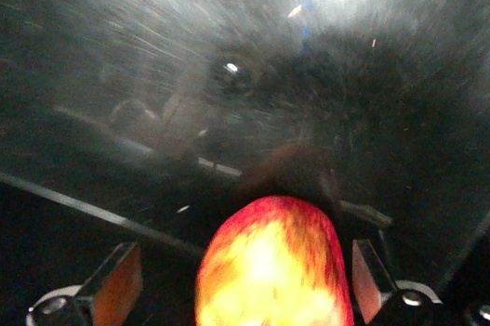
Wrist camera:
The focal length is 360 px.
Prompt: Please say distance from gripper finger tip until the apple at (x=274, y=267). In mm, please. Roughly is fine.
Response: It's 24 mm.

